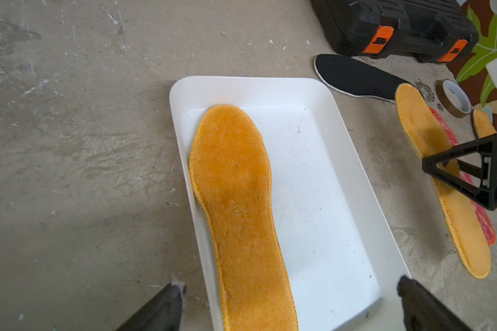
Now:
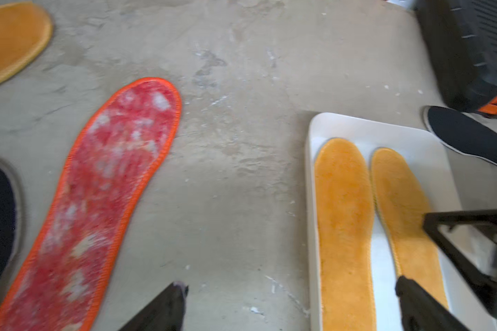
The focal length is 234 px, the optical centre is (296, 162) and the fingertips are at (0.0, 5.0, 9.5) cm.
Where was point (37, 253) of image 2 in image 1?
out of view
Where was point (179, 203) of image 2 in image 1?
out of view
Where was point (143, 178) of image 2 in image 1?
out of view
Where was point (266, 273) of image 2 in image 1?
[149, 282]
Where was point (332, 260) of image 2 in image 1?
[229, 239]
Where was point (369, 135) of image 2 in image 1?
[255, 95]
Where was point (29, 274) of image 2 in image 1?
out of view
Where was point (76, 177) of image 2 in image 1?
out of view
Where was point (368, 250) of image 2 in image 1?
[270, 216]
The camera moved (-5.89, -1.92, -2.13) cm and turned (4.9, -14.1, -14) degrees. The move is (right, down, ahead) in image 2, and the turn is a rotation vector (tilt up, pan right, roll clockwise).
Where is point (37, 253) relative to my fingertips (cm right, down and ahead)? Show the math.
Same point in image 1: out of view, so can't triangulate
Estimated depth ~ 17.4 cm
Right of the camera ~ -19.3 cm
Down from the camera ~ 6.4 cm
Offset = (right, down, depth) - fingertips = (-19.3, 6.4, 17.4) - (0.0, 5.0, 9.5) = (-19.3, 1.4, 7.9) cm
Is that point where the fingertips would close? no
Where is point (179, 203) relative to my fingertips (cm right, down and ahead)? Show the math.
Same point in image 1: out of view, so can't triangulate
Estimated depth ~ 22.4 cm
Right of the camera ~ -11.3 cm
Down from the camera ~ 3.7 cm
Offset = (right, down, depth) - fingertips = (-11.3, 3.7, 22.4) - (0.0, 5.0, 9.5) = (-11.3, -1.3, 12.9) cm
Is that point where the fingertips would close? no
